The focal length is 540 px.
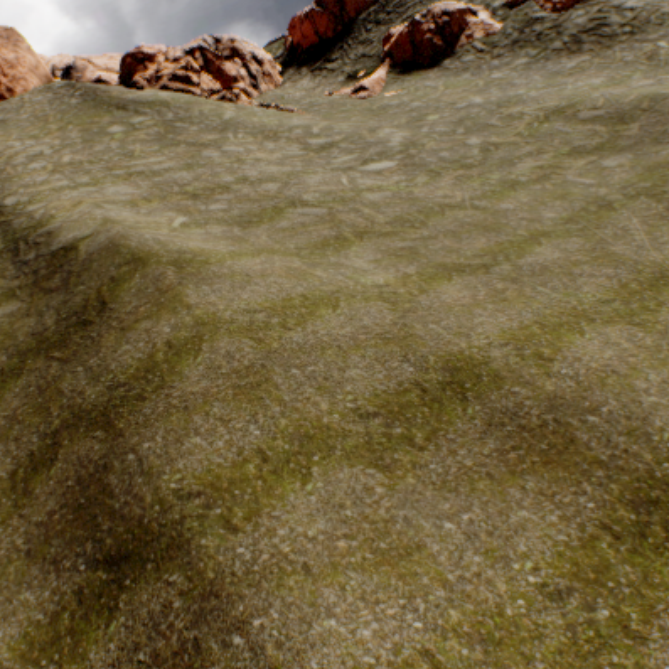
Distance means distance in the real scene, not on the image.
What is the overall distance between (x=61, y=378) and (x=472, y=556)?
805 centimetres

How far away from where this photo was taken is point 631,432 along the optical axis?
327 inches

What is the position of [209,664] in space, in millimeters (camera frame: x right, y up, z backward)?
(-1368, -3582, -5700)

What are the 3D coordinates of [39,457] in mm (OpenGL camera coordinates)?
(-5096, -2123, -8830)

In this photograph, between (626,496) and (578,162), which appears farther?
(578,162)

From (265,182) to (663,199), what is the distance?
12140mm

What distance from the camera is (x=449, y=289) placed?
12.2m

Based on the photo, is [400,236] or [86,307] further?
[400,236]

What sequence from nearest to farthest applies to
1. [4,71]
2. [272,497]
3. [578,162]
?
[272,497], [578,162], [4,71]

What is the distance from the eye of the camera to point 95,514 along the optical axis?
7.50 metres

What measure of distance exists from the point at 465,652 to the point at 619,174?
15.8m

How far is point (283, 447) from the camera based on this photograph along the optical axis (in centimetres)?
804

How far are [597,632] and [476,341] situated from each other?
5.08m

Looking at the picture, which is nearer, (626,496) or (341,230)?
(626,496)

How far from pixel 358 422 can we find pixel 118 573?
13.2ft

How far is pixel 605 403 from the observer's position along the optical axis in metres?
8.75

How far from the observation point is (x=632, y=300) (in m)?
11.5

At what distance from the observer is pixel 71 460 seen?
8.42 meters

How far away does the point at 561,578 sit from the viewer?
268 inches

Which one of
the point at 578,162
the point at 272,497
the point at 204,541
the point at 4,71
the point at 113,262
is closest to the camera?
the point at 204,541

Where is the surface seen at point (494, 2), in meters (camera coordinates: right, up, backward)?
(10.02, 21.17, -35.77)

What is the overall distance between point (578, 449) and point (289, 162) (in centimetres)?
1746

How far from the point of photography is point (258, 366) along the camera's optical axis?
9.23 m
